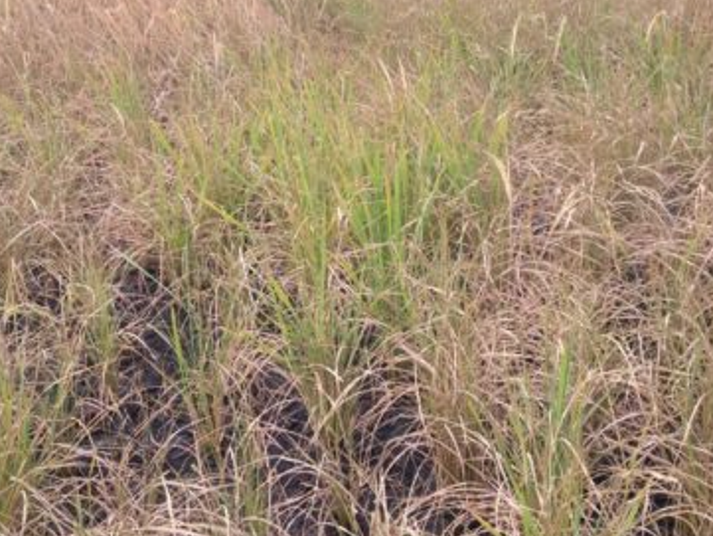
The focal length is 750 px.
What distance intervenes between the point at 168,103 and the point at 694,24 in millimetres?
1692

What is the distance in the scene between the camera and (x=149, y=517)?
1.08m

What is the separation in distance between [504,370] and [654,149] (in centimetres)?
90

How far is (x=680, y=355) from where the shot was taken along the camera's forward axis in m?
1.25

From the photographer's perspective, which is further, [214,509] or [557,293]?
[557,293]

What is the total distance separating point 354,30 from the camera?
9.36 ft

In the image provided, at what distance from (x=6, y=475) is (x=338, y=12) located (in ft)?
7.80

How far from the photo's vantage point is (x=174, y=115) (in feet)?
6.77

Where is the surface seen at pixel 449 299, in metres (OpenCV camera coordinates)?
(0.15, 0.05, 1.26)

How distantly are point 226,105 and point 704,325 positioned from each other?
1376mm

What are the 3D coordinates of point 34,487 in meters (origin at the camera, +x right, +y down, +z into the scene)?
(-0.48, 0.33, 1.11)

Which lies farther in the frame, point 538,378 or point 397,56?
point 397,56

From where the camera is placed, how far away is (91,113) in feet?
6.83

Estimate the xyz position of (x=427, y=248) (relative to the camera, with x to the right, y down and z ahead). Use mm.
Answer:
(144, -42, 1564)

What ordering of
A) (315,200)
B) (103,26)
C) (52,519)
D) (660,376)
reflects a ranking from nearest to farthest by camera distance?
(52,519) → (660,376) → (315,200) → (103,26)

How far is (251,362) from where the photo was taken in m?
1.29

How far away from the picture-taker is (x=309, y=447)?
1291 mm

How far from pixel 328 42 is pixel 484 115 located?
100cm

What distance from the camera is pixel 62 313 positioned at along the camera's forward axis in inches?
55.1

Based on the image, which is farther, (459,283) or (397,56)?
(397,56)

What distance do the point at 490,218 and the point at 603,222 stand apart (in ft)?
0.72

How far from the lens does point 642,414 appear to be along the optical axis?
1139 millimetres

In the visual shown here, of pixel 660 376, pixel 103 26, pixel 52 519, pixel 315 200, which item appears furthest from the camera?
pixel 103 26
